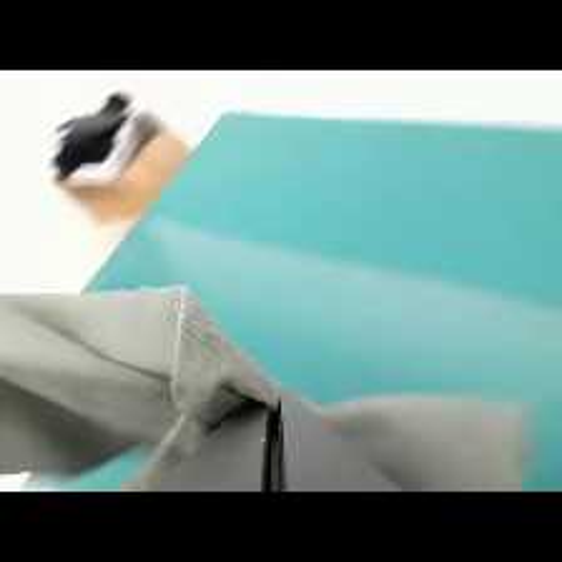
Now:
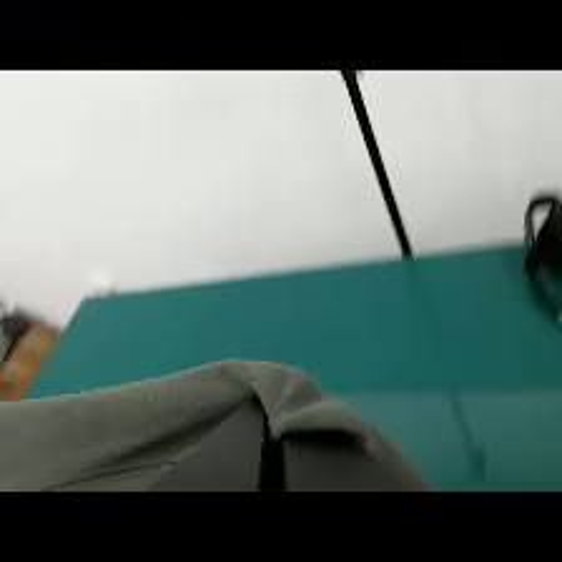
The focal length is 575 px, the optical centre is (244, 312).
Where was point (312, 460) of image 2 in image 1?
on the gripper
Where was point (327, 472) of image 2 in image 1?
on the gripper
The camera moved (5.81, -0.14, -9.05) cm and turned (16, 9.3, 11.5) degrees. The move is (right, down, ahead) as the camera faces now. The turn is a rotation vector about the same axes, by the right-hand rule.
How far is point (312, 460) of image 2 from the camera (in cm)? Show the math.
Same point in image 1: it moves with the camera, so can't triangulate
Depth ≈ 12.2 cm
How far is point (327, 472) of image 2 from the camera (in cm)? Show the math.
Same point in image 1: it moves with the camera, so can't triangulate
Depth ≈ 11.4 cm
